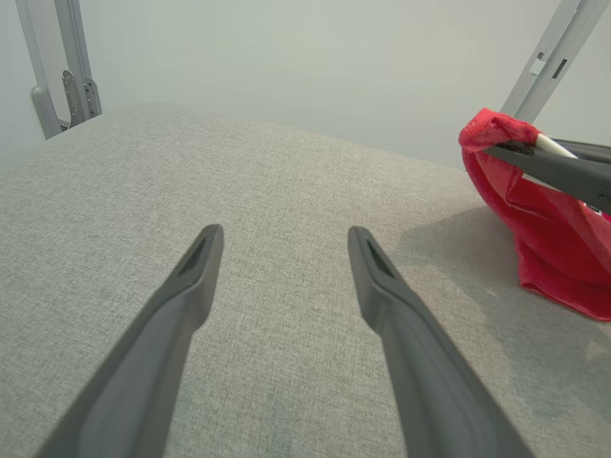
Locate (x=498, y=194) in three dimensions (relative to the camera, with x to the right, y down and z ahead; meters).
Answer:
(0.138, -0.025, 0.237)

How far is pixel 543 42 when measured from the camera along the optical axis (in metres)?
0.57

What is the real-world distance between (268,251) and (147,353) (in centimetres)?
17.2

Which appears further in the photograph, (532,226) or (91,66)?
(91,66)

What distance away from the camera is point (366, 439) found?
0.532 ft

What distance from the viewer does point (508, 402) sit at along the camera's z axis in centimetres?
19.1

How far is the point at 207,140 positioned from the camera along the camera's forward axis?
34.7cm

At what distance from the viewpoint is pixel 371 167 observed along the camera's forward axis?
0.38m

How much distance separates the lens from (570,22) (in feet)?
1.79

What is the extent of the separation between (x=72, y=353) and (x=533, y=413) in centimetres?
26.2

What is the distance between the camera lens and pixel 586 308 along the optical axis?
0.809 ft

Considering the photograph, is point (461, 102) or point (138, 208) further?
point (461, 102)

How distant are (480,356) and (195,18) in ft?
2.47

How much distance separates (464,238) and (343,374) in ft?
0.60

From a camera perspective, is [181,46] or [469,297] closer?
[469,297]

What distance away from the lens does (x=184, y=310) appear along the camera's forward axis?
74 millimetres

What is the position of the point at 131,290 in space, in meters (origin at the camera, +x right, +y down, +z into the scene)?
(-0.111, 0.039, 0.188)

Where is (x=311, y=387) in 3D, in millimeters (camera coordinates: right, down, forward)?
(3, 87, 173)

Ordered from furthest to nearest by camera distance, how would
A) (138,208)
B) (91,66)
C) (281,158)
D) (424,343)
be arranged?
(91,66)
(281,158)
(138,208)
(424,343)

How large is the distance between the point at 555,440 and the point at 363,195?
21.8 centimetres

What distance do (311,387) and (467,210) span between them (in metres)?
0.25

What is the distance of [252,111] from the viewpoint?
2.375ft

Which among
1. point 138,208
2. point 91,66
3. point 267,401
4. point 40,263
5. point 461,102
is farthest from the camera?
point 91,66
